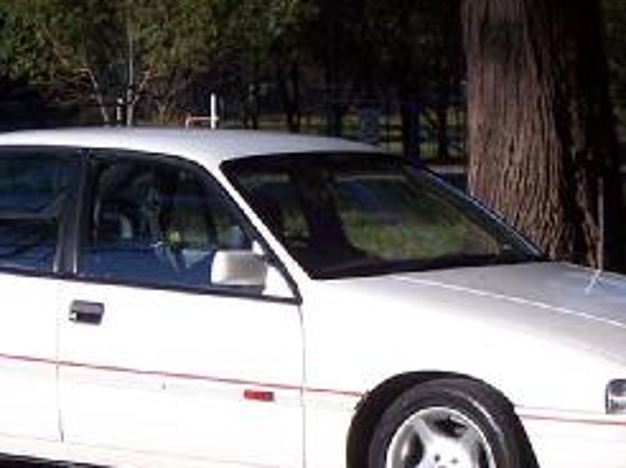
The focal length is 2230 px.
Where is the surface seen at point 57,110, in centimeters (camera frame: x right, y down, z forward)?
(-406, -196, 3533)

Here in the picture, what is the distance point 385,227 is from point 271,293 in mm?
884

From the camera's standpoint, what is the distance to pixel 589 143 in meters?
11.8

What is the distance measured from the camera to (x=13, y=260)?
8.36 meters

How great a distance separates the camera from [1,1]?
109 feet

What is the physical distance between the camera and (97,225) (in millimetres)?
8242

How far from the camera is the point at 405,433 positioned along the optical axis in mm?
7341

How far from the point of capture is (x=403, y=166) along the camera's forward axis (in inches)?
350

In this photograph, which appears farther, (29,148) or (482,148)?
(482,148)

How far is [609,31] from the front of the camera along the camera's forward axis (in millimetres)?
37049

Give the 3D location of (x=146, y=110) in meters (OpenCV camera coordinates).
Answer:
(-2.39, -1.77, 31.97)

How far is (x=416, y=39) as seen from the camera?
39054 mm

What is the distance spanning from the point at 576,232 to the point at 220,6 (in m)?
21.1

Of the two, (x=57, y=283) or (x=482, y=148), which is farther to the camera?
(x=482, y=148)

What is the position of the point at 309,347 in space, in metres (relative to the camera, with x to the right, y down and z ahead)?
(-0.01, 0.38, 7.53)

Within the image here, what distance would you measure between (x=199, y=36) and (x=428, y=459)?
81.1 ft

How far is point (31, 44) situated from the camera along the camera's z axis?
33.0 m

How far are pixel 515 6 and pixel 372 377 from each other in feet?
15.2

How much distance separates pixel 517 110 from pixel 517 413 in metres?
4.70

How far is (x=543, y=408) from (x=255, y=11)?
25.9 metres
